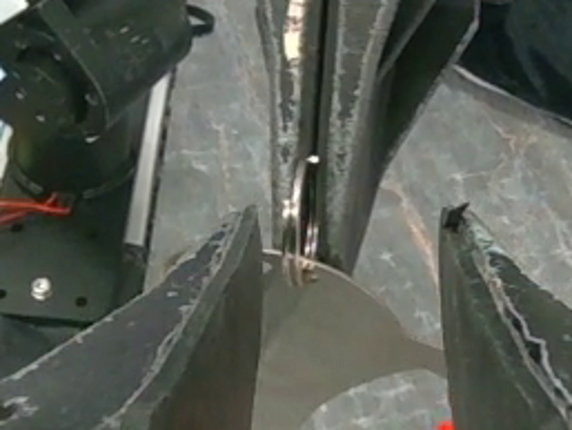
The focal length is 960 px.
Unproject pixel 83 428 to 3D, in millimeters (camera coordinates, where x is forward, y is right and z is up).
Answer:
(73, -15, -15)

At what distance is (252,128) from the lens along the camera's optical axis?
592 mm

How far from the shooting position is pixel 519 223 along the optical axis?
0.58 m

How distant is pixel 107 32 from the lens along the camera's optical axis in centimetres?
43.4

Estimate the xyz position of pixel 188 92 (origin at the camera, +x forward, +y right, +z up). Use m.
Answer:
(0.601, -0.060, 0.077)

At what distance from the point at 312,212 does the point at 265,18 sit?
36mm

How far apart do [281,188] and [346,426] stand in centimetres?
33.8

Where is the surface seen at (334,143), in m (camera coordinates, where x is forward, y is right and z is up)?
(0.169, 0.009, 0.013)

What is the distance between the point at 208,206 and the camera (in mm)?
556

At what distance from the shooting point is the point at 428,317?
53.2cm

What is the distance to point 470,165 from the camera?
597 mm

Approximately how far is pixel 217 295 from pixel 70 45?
0.33m

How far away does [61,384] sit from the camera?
0.09 m

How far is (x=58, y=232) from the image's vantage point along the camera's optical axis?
0.52 metres

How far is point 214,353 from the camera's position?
103 mm

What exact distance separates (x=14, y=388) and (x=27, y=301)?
16.73 inches
